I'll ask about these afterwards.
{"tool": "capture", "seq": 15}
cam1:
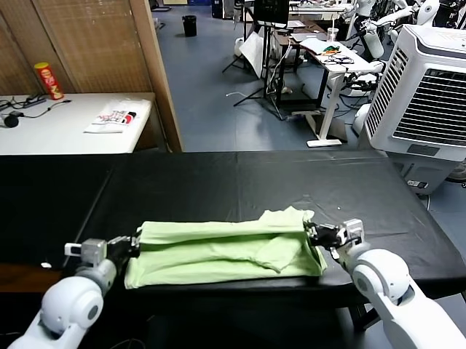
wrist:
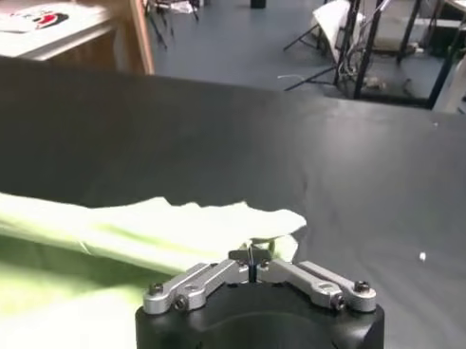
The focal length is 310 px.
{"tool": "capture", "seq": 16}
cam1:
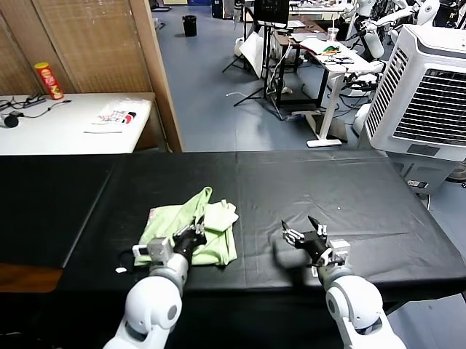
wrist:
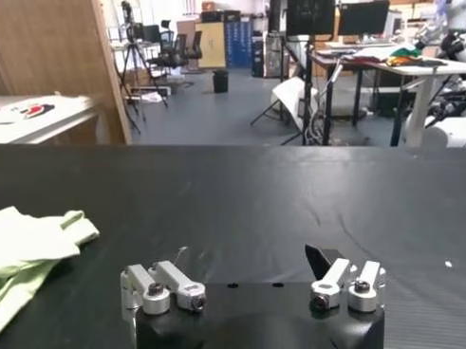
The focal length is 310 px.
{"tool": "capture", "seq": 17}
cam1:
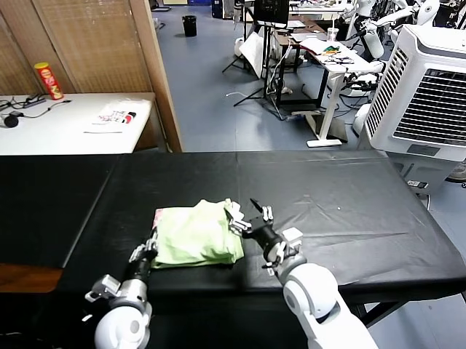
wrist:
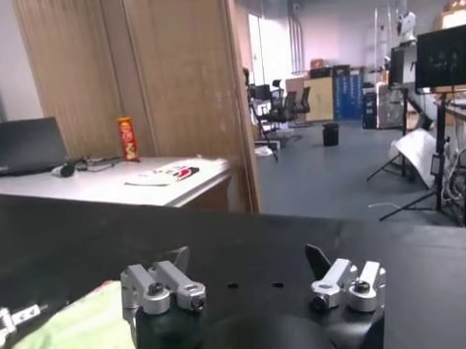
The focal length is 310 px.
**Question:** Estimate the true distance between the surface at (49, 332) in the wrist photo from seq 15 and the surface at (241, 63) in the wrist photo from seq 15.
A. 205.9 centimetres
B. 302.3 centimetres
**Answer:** B.

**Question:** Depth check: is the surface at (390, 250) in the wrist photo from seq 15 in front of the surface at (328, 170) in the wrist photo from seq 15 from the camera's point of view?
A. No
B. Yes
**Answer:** B.

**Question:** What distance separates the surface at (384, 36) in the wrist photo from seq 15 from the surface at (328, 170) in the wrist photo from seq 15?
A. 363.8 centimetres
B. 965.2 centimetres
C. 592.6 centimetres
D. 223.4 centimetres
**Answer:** A.

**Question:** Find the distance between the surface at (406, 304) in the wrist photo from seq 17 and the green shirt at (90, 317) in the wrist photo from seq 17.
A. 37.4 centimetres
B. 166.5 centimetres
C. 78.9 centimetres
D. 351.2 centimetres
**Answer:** A.

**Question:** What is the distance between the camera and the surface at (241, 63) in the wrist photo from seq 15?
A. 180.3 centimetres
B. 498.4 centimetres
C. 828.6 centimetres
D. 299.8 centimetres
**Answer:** D.

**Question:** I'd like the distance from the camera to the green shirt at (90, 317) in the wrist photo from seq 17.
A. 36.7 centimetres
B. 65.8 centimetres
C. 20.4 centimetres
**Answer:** A.

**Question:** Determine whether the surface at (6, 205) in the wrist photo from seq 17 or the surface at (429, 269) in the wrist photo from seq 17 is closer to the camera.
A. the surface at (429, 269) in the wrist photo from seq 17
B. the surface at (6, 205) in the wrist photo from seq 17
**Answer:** A.

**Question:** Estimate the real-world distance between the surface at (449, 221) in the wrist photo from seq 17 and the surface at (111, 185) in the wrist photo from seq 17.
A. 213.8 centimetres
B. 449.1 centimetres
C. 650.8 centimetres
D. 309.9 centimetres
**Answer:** A.

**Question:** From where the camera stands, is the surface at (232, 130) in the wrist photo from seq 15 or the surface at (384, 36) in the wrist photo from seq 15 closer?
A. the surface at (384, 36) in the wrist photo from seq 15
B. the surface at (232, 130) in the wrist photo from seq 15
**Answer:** B.

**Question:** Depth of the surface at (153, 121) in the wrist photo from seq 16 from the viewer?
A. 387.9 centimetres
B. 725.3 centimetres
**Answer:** A.

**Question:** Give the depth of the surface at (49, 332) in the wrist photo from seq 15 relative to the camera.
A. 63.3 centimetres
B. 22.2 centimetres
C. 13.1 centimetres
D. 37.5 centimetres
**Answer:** B.

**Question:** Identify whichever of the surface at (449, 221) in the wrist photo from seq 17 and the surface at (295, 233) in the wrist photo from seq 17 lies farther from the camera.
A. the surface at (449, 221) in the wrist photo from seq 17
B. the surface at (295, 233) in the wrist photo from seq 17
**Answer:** A.

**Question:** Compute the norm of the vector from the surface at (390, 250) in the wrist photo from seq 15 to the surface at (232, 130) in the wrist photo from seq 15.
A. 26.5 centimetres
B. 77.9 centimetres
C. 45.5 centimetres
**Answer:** A.

